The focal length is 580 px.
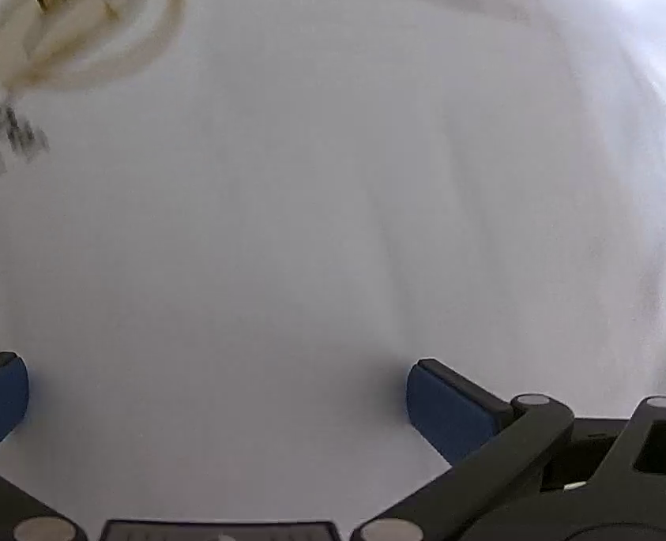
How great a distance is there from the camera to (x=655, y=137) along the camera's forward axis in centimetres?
20.8

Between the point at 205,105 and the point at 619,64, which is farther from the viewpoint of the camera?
the point at 619,64

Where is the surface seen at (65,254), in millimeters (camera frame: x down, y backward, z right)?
(-4, -152, -74)

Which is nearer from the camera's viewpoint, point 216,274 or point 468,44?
point 216,274

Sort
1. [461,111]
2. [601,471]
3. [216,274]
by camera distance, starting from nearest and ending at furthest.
[601,471] → [216,274] → [461,111]

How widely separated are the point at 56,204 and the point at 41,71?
53mm

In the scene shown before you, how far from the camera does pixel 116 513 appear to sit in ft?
0.43

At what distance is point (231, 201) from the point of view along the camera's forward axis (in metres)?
0.17

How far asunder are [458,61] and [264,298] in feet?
0.37

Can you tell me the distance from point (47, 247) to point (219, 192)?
0.05 m

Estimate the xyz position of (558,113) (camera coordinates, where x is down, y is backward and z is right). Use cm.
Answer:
(-5.5, -20.2, 8.5)

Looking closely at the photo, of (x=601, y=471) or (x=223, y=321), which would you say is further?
(x=223, y=321)

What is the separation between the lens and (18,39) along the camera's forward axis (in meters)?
0.17

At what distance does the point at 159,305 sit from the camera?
152 mm

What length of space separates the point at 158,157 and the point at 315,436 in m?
0.09

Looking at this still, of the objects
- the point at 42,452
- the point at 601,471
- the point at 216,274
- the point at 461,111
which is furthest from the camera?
the point at 461,111

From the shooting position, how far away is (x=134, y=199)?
0.528 ft

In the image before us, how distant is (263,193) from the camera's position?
0.17m

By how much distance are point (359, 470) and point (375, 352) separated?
32 millimetres

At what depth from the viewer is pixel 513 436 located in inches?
3.33

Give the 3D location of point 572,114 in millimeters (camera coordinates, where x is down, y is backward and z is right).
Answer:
(-55, -203, 92)

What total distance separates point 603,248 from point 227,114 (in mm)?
132

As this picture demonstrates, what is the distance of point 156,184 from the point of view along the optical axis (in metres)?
0.16
